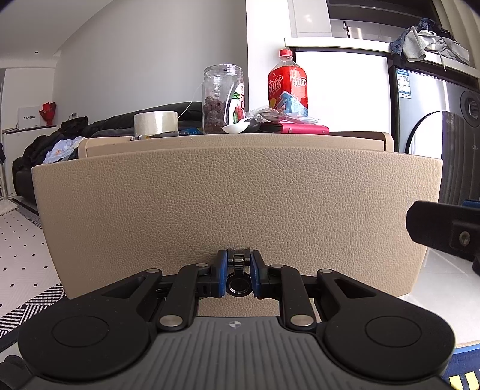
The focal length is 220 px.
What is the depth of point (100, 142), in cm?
28.6
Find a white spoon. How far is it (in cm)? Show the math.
Pixel: (236, 127)
Endpoints: (225, 132), (249, 123)
Span in the image = √((249 - 225)² + (132 - 123)²) = 26 px
Real span ≈ 3.3 cm
Distance = focal length · real span / span in the image = 220 · 3.3 / 26 = 27.9 cm
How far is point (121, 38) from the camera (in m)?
1.874
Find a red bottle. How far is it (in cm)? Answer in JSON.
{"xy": [287, 83], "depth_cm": 43.7}
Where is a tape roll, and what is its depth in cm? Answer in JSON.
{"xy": [155, 121], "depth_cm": 38.6}
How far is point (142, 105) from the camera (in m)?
2.008
